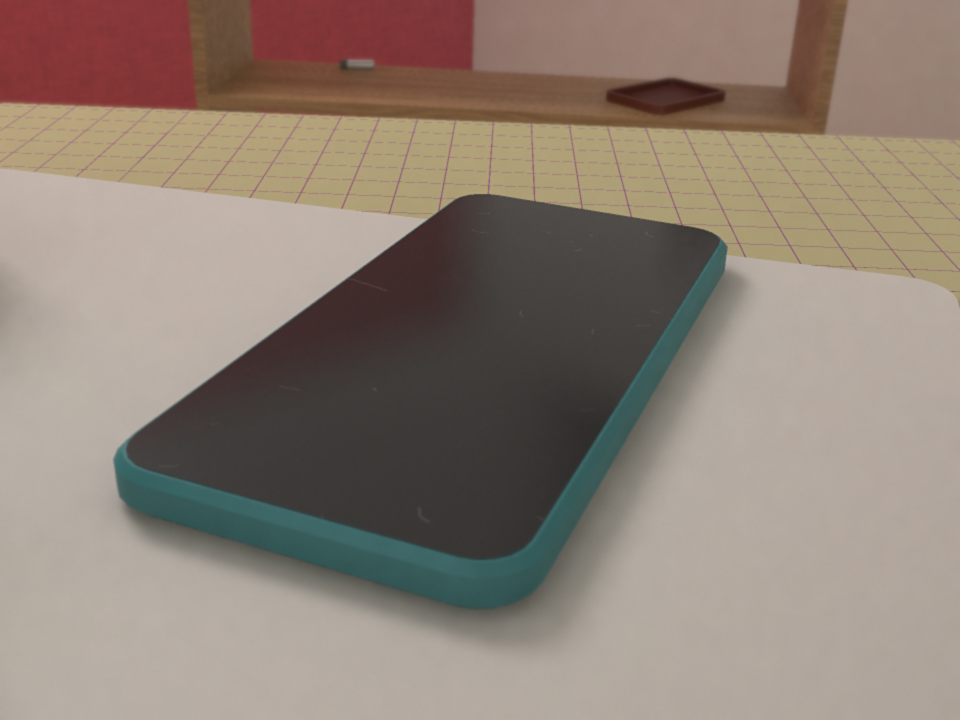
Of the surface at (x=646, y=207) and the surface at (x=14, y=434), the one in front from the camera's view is the surface at (x=14, y=434).
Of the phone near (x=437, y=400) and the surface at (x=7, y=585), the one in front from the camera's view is the surface at (x=7, y=585).
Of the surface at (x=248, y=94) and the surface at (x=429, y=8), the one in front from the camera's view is the surface at (x=248, y=94).
